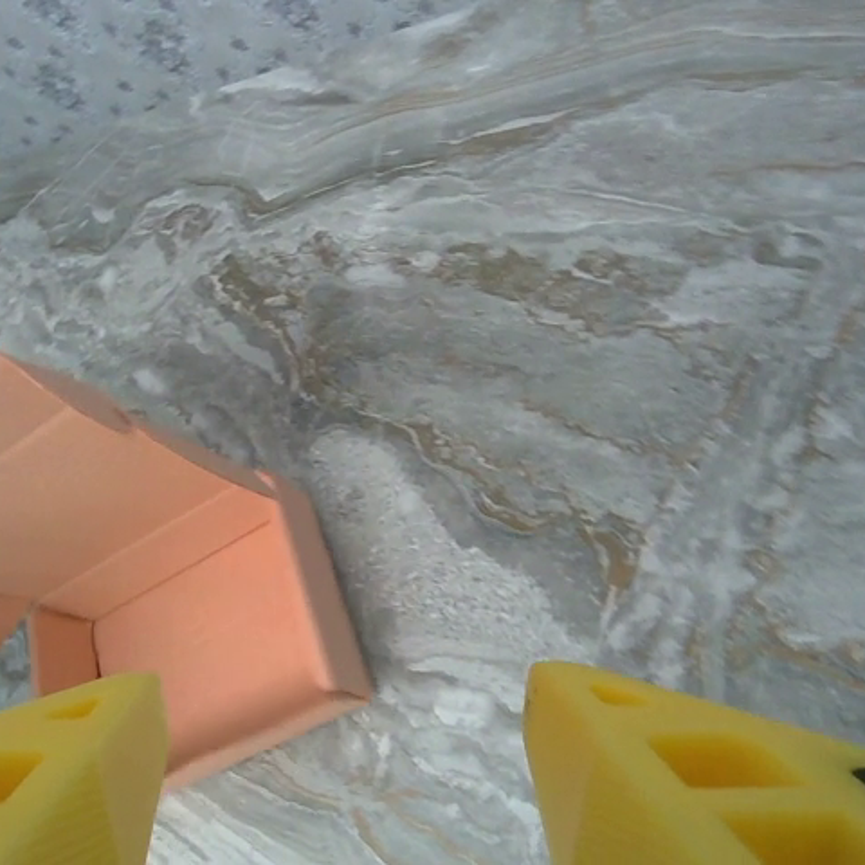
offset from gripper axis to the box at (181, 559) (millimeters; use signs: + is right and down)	[-77, 135]
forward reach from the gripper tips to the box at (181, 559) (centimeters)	22.2
